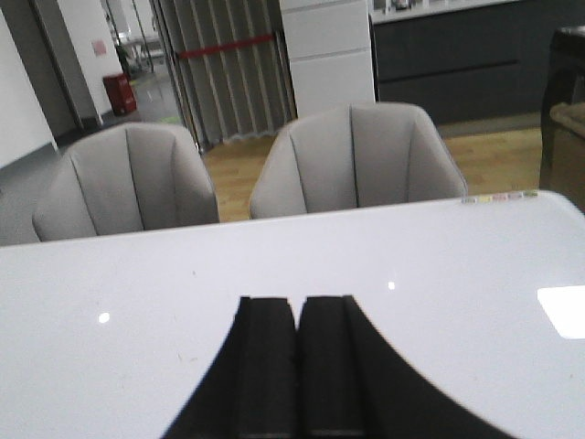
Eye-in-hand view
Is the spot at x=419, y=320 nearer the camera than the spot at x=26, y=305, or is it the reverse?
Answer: The spot at x=419, y=320.
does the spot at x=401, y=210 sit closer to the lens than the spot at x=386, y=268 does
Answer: No.
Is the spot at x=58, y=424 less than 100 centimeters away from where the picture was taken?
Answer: Yes.
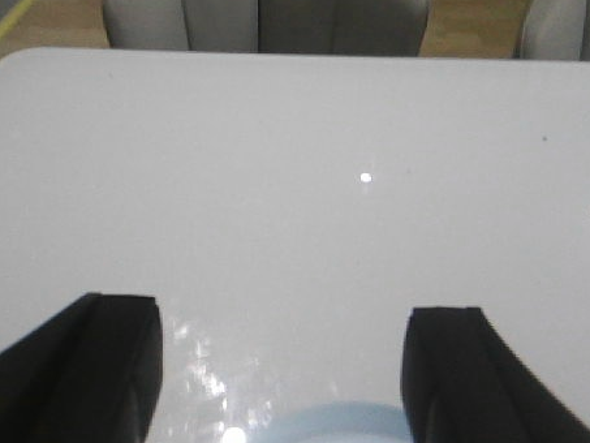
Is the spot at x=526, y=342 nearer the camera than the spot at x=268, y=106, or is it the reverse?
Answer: The spot at x=526, y=342.
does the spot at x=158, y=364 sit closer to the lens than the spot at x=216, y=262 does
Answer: Yes.
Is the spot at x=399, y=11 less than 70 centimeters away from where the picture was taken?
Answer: No.
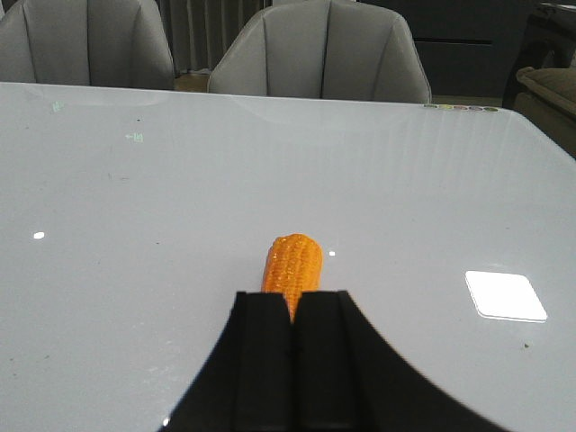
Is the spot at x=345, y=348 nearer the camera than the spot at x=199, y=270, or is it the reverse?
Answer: The spot at x=345, y=348.
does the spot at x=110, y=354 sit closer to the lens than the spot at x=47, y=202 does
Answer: Yes.
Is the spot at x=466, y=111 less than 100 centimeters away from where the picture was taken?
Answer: Yes.
